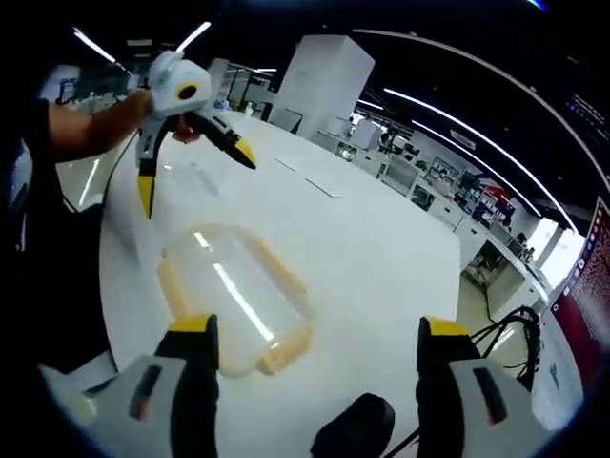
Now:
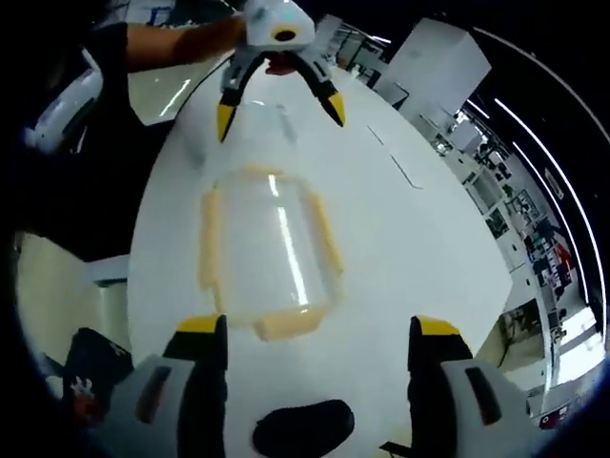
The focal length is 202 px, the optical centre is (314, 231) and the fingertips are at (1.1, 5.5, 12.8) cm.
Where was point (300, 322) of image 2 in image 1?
[293, 346]
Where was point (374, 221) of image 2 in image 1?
[314, 240]
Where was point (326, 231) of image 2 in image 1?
[278, 262]
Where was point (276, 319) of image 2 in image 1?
[272, 350]
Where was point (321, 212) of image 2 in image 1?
[268, 250]
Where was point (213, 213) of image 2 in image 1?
[173, 279]
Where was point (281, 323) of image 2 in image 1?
[278, 353]
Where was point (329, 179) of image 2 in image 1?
[261, 218]
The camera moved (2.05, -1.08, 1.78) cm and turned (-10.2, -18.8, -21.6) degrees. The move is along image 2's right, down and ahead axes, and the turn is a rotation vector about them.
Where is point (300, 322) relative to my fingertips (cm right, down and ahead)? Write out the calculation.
In image 1: (293, 346)
Lens distortion: too large to triangulate
Depth ≈ 18.9 cm
Right of the camera ≈ -1.5 cm
Down from the camera ≈ 9.2 cm
From the fingertips = (right, down, depth) − fingertips = (-1.5, 9.2, 18.9) − (1.1, 5.5, 12.8) = (-2.6, 3.7, 6.1) cm
If I closed now, would that point be between the fingertips? no
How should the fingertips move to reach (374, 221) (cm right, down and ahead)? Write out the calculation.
In image 1: (314, 240)
Lens distortion: too large to triangulate
Depth ≈ 33.5 cm
Right of the camera ≈ 10.2 cm
Down from the camera ≈ -1.7 cm
From the fingertips = (right, down, depth) − fingertips = (10.2, -1.7, 33.5) − (1.1, 5.5, 12.8) = (9.1, -7.2, 20.7) cm
If I closed now, would that point be between the fingertips? no
